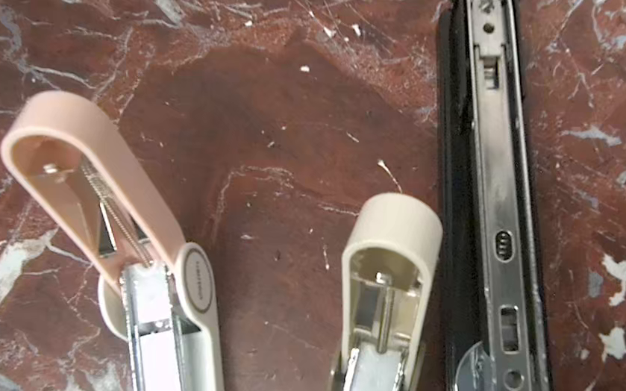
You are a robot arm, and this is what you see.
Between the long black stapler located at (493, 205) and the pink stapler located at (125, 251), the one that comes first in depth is the long black stapler.
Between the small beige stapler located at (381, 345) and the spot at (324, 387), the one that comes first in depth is the small beige stapler located at (381, 345).
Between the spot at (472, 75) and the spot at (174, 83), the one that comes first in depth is the spot at (472, 75).
